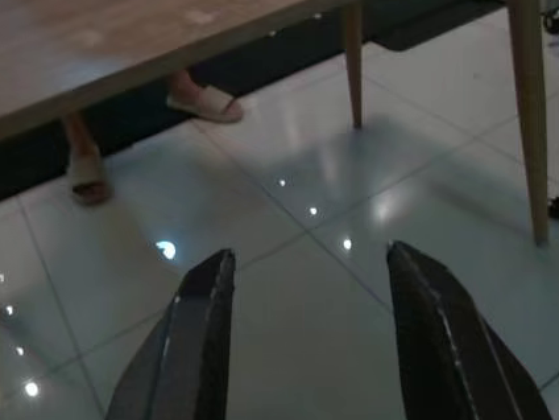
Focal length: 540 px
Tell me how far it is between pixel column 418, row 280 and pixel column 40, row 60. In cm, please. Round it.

39 cm

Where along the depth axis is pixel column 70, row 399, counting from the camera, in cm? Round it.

97 cm

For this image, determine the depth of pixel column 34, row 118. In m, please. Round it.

0.36 m

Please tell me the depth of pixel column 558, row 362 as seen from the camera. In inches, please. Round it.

37 in

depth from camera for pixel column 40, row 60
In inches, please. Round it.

16 in

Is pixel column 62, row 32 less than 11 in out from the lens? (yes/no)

no

